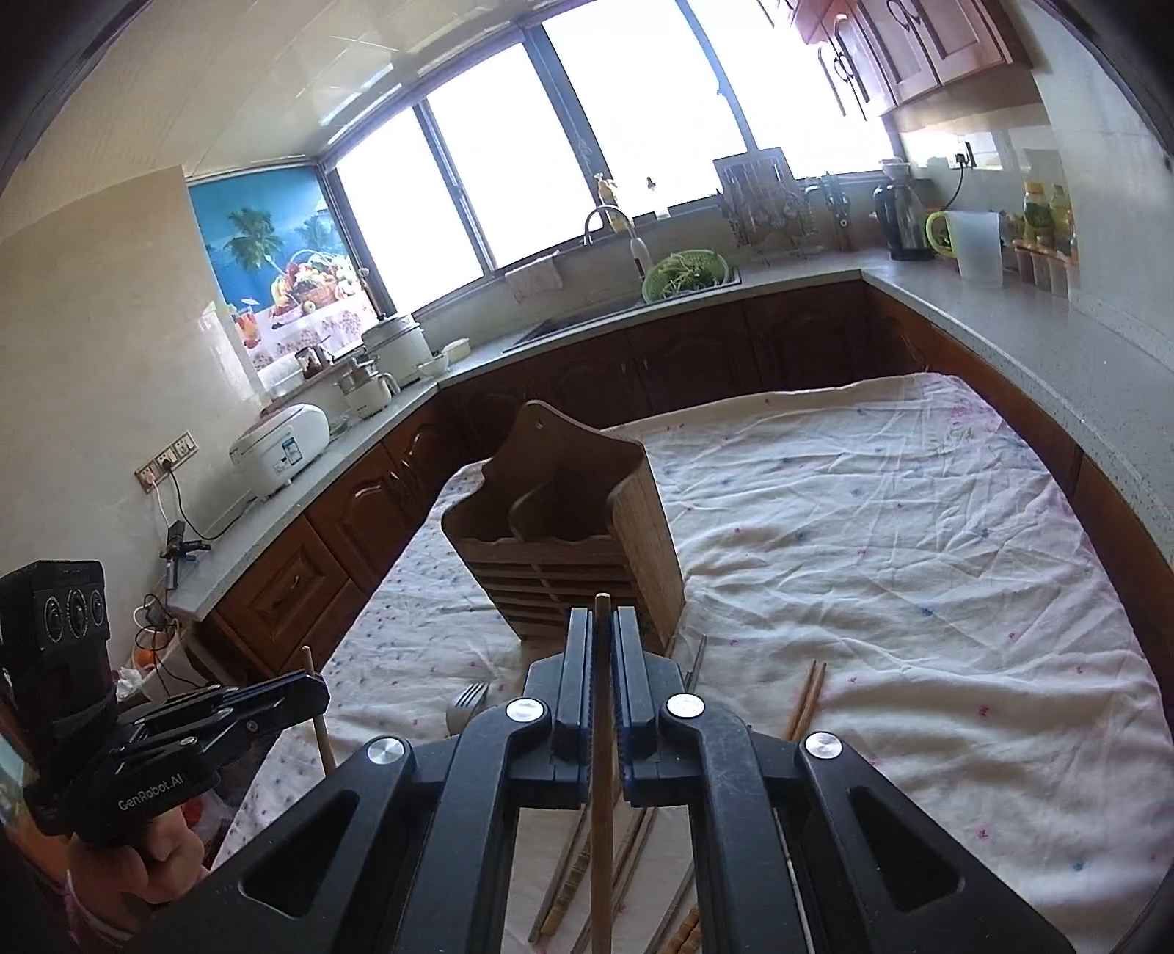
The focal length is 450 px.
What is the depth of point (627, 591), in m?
0.290
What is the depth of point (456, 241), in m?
1.878
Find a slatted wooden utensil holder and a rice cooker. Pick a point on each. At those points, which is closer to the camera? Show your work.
Slatted wooden utensil holder: pixel (564, 521), depth ≈ 32.1 cm
Rice cooker: pixel (279, 445), depth ≈ 111.2 cm
Compare the depths: 32.1 < 111.2
Answer: slatted wooden utensil holder
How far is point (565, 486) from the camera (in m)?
0.326
